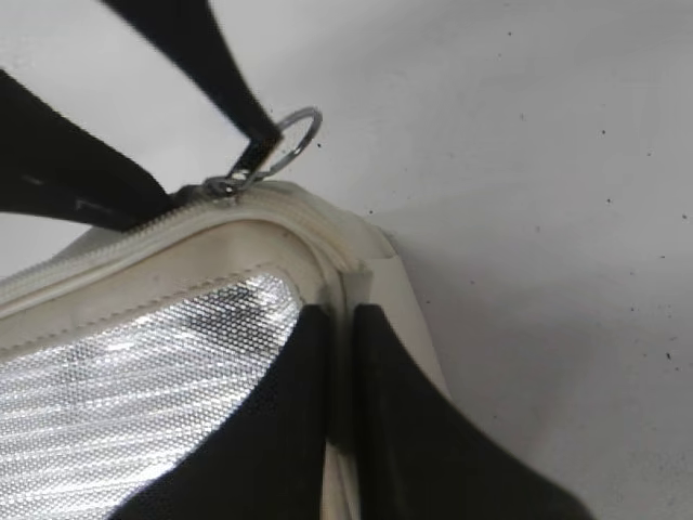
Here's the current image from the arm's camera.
Please tell me the depth of point [600, 256] as seen from the camera.
[a] 4.2 inches
[b] 1.9 inches
[c] 9.1 inches
-> c
How far from the camera would you say point [433, 126] is?
[a] 25.4 inches
[b] 15.8 inches
[c] 9.8 inches
-> c
Does point [391, 236] fall at a range of less than 24 inches from the camera?
[a] No
[b] Yes
-> b
In this image, which is closer: point [588, 381] or point [128, 133]?
[a] point [588, 381]
[b] point [128, 133]
-> a
Let me know the depth of point [590, 60].
[a] 40.7 inches
[b] 9.2 inches
[c] 24.8 inches
[d] 15.1 inches
-> b
I'd like the distance from the camera to point [622, 151].
[a] 17.0 inches
[b] 9.1 inches
-> b
Distance of point [588, 381] relative to point [391, 236]?
[a] 17.1 inches
[b] 8.5 inches
[c] 4.2 inches
-> c
How far do you reckon point [433, 126] is from point [600, 256]?
[a] 3.7 inches
[b] 1.8 inches
-> a
